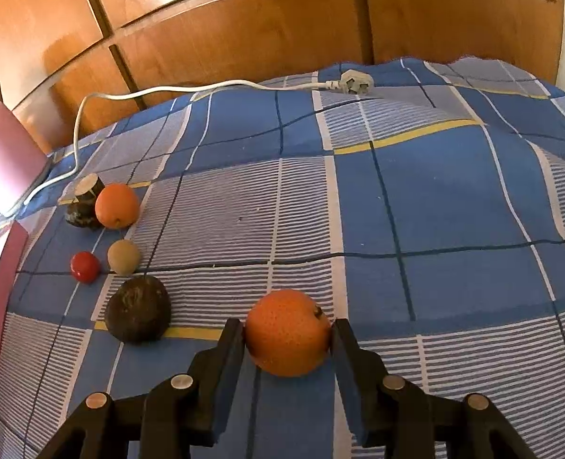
Operator: I'd like the distance from the camera to the point at <42, 236>. (in inches) Leave out the unit.
Robot: 10.4
Operator: How much farther into the scene does the point at <338, 65> lie than the point at <445, 228>? (in inches) Leave out the unit.
Robot: 8.5
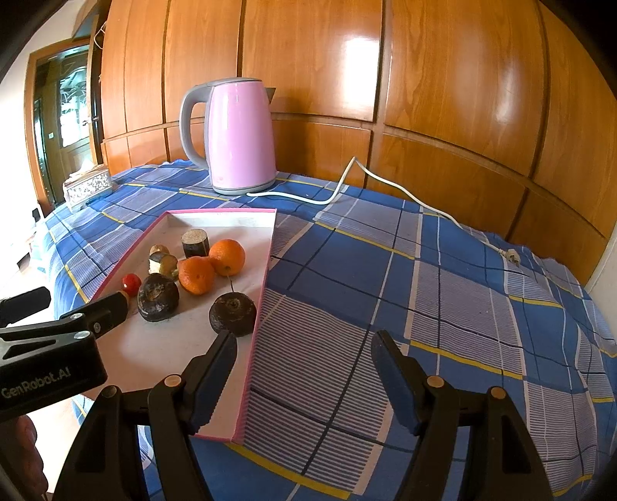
Operator: I'd like the distance from the camera to the point at <366, 311>. (in inches) Leave out the unit.
Robot: 9.5
Operator: How much farther into the scene does the point at <140, 188> lie than the point at <284, 280>? (in inches) Leave out the unit.
Robot: 10.6
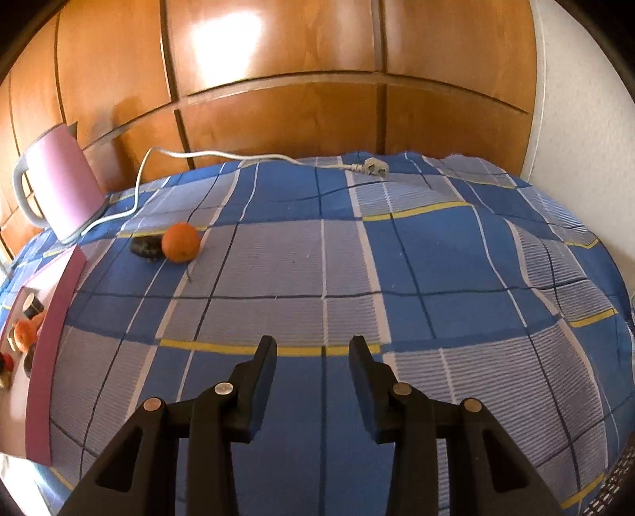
Operator: I'd like the distance from the camera to the point at <168, 241>. (in inches) Leave out the unit.
Robot: 8.1
Operator: How much farther into the scene does the point at <421, 129> lie than the point at <507, 384>? (in inches) Leave out the unit.
Robot: 10.2
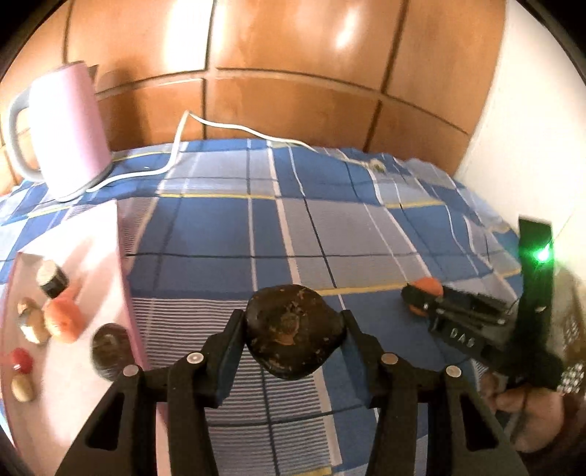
Operator: I'd like the distance from the camera to the point at <392, 127>. (in inches) Leave out the unit.
Robot: 18.2
Operator: How much farther into the scene does the point at <252, 155> lie than the point at <206, 209>? (in inches) Leave out the unit.
Robot: 4.5
